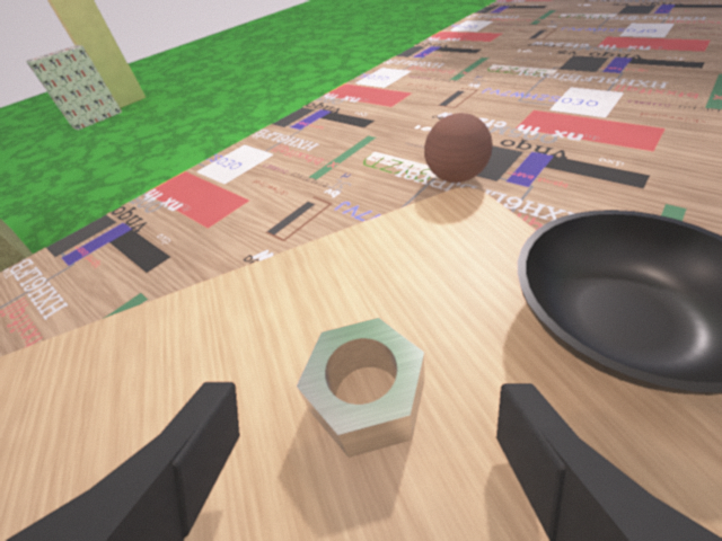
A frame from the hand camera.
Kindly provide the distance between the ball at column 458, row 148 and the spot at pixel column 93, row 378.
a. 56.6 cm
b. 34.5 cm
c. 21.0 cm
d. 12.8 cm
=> c. 21.0 cm
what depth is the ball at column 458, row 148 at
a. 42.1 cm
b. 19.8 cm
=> b. 19.8 cm
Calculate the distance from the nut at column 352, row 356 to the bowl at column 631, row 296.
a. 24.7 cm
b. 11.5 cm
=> b. 11.5 cm
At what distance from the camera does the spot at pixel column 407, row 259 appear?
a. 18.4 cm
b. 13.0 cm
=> a. 18.4 cm
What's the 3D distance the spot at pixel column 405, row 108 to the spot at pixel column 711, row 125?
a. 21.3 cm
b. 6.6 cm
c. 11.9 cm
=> a. 21.3 cm
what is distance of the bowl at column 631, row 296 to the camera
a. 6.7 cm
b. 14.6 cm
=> b. 14.6 cm
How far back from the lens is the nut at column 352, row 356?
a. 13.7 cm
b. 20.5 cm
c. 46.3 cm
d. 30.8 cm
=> a. 13.7 cm
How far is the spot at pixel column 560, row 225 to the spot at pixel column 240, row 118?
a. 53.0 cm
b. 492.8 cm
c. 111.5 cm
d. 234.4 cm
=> d. 234.4 cm
